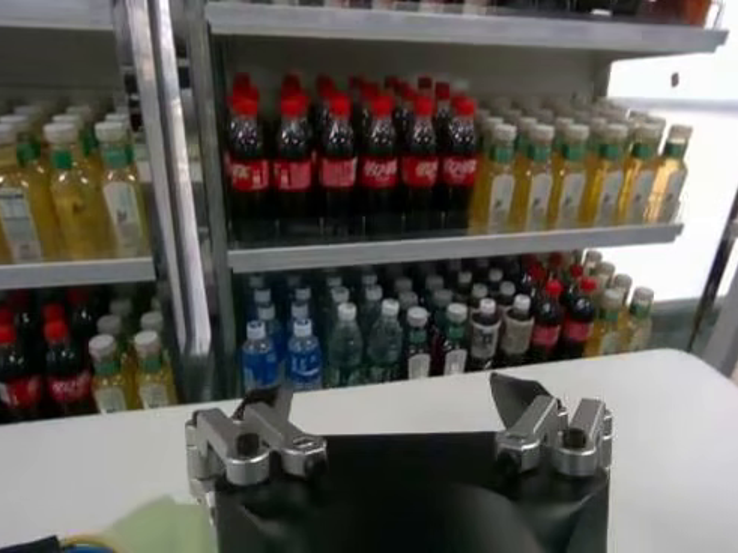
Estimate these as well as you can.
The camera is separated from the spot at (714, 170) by 1756 millimeters.
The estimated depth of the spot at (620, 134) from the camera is 887 millimeters.
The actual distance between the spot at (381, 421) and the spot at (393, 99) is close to 646 millimeters.
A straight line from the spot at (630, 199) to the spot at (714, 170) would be 1130 millimeters long.
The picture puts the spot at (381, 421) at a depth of 362 millimeters.
